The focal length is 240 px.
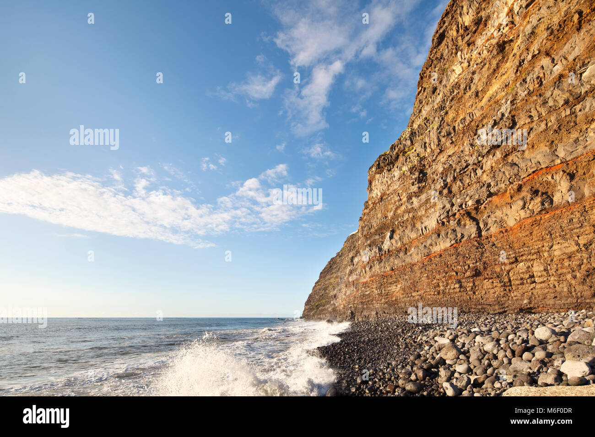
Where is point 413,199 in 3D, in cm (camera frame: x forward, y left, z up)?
(2517, -1205, 201)

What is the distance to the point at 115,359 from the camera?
18.3 m

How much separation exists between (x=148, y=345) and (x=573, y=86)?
39.2 m

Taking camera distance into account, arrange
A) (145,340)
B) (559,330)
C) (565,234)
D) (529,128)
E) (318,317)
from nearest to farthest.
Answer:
(559,330) → (565,234) → (529,128) → (145,340) → (318,317)

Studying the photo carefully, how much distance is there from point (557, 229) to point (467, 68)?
17.3 m

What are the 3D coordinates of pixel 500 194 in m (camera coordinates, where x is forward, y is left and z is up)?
(15.70, -13.07, 1.58)

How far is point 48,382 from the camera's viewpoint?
12.7 meters

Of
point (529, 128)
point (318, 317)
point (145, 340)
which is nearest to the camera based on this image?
point (529, 128)

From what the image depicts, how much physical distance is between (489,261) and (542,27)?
14279mm

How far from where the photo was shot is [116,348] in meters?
24.7

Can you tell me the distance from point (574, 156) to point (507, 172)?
352 cm

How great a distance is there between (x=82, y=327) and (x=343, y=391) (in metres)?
82.1

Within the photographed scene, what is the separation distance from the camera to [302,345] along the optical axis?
21.1 m

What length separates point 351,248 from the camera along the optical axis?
139 feet

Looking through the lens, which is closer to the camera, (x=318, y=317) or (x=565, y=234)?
(x=565, y=234)

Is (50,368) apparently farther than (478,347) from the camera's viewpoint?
Yes

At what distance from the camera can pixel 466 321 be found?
563 inches

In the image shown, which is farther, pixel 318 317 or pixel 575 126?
pixel 318 317

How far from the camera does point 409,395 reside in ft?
25.8

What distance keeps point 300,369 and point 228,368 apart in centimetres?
377

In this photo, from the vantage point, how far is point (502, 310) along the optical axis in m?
14.0

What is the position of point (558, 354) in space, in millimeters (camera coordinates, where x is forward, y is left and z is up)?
(7340, -7865, -4095)

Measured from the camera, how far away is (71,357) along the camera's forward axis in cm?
1966
